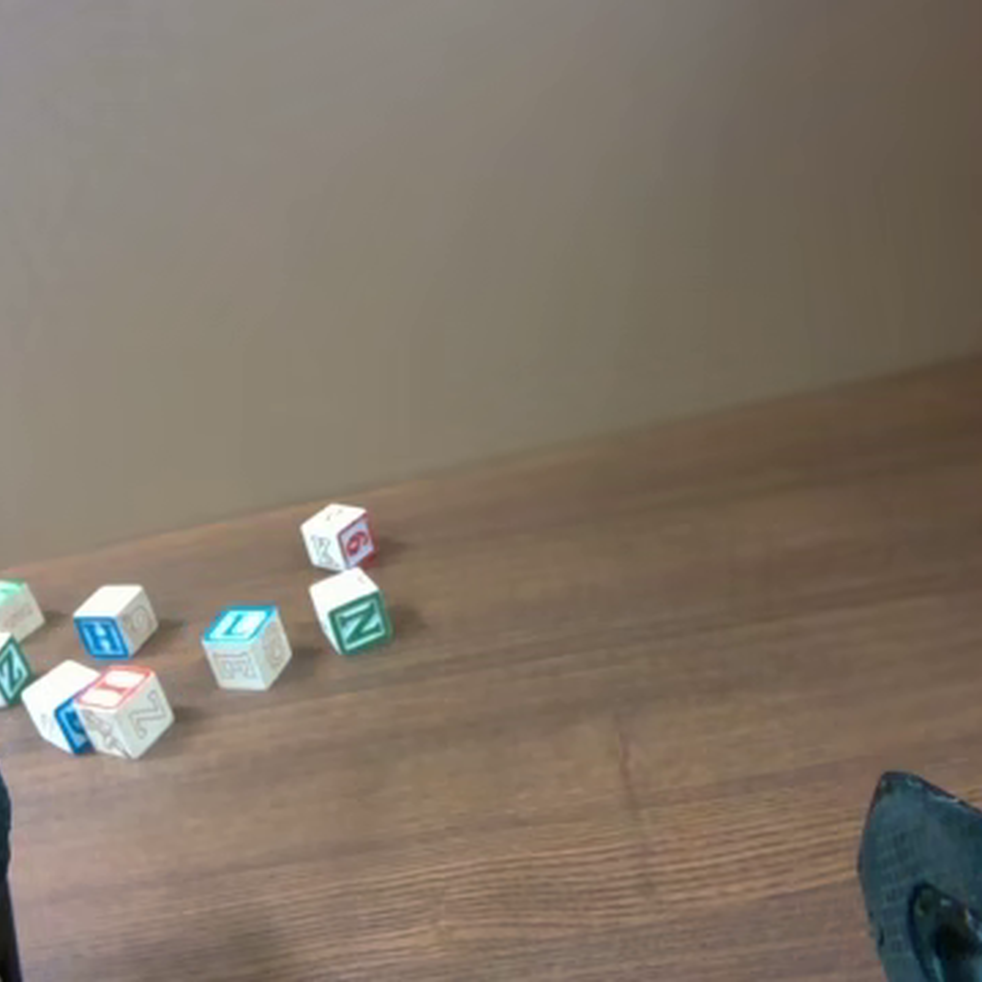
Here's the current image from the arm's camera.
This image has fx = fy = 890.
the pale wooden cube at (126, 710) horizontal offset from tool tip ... Left by 146 millimetres
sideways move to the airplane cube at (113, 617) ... Left by 181 millimetres
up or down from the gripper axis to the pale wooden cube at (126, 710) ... Down
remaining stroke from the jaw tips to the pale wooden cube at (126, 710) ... 259 millimetres
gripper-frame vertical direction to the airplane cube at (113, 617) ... Down
